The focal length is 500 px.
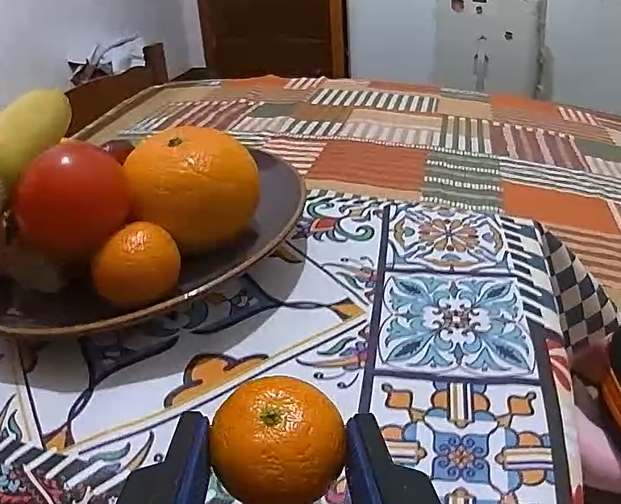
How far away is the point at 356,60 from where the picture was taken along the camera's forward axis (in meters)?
2.047

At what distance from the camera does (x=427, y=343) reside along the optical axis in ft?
0.638

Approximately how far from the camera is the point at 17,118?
0.199m

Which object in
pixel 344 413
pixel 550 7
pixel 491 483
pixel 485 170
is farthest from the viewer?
pixel 550 7

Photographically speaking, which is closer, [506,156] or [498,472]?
[498,472]

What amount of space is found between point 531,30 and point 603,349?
1462 mm

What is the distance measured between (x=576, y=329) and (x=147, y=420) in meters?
0.284

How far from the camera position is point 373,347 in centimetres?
19.4

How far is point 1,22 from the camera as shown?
1.388m

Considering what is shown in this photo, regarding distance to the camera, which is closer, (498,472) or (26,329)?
(498,472)

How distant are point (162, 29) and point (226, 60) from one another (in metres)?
0.454

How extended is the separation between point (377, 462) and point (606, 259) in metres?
0.609

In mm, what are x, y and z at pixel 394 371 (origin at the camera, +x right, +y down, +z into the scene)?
(32, 44, 182)

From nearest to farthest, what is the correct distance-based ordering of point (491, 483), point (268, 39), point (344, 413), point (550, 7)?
point (491, 483) → point (344, 413) → point (550, 7) → point (268, 39)

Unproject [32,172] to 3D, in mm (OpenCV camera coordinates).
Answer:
(-108, -34, 173)

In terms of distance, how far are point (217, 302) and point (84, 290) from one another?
6.3 cm

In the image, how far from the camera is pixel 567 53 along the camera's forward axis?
5.732ft

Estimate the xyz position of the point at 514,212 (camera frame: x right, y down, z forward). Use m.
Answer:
(0.291, -0.061, 0.673)

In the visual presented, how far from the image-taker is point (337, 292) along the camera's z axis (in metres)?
0.225

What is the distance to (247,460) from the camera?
103 mm

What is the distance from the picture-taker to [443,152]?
33.51 inches

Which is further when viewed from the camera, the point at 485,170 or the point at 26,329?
the point at 485,170

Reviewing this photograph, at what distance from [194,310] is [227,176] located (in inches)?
2.41
